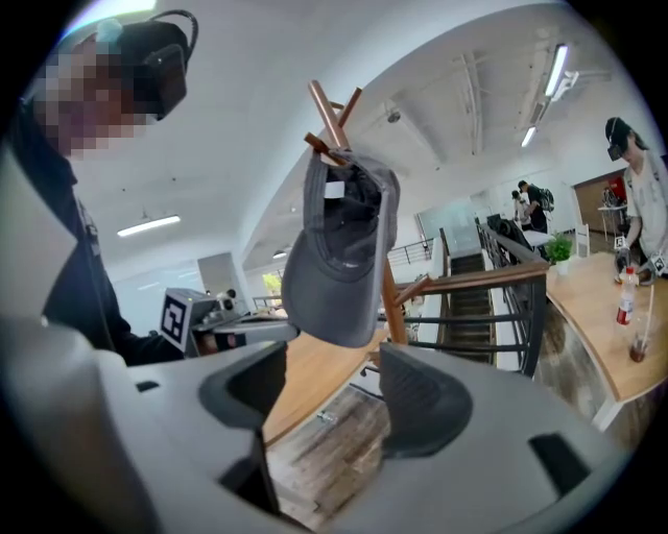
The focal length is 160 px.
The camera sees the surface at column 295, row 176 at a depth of 53.2 in.
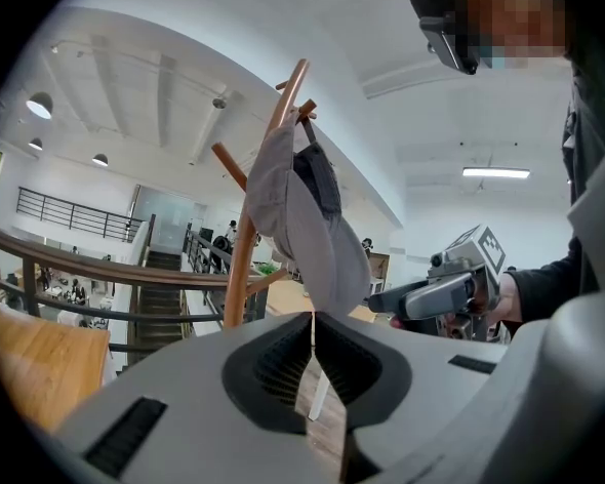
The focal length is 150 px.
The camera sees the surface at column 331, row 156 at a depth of 51.3 in.
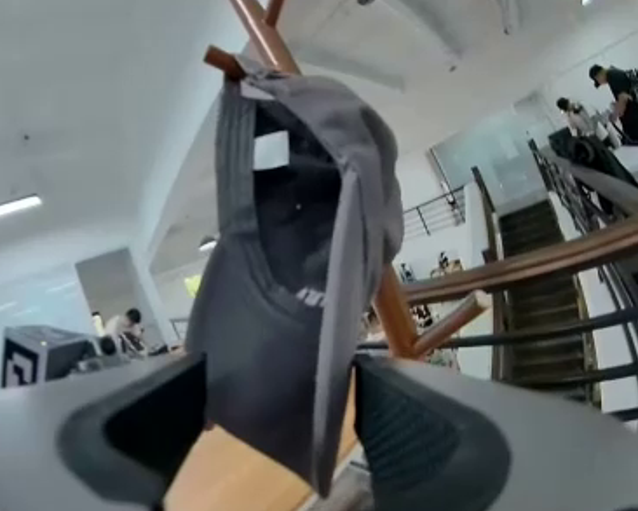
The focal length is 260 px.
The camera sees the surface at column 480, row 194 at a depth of 199.3 in.
